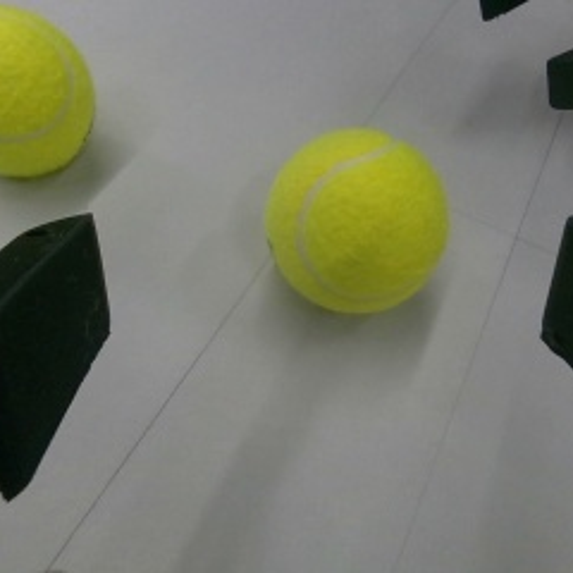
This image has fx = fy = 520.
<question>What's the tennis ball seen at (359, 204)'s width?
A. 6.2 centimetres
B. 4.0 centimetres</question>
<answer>A.</answer>
